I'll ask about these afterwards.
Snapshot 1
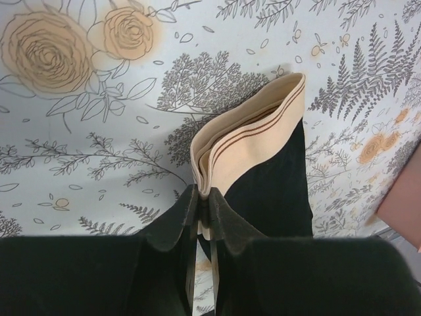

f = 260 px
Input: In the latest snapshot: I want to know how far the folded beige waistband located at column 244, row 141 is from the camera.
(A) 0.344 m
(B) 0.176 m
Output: (B)
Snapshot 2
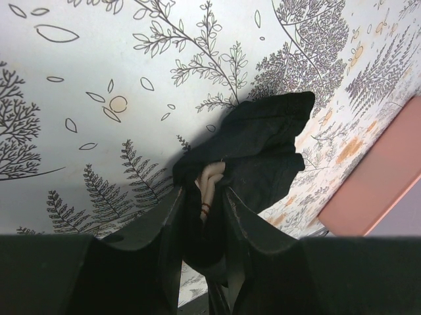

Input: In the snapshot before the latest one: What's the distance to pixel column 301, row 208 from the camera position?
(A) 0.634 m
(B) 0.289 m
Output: (B)
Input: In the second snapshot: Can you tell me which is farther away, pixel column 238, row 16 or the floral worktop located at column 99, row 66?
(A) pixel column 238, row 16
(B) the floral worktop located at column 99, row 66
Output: (A)
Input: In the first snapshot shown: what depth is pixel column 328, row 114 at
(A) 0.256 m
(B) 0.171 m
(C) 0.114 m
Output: (A)
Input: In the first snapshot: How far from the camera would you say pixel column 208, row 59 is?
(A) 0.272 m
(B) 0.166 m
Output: (B)
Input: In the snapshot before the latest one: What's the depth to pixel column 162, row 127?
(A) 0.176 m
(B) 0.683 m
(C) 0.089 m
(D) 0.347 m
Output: (A)
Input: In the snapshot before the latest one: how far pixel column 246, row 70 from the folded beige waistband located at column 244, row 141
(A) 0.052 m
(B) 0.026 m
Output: (A)
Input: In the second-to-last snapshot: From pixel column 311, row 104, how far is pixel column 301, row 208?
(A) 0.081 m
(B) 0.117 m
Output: (B)
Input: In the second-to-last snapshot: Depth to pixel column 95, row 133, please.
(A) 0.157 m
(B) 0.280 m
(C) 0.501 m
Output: (A)
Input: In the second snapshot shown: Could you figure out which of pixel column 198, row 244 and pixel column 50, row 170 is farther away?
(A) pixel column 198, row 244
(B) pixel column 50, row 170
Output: (A)
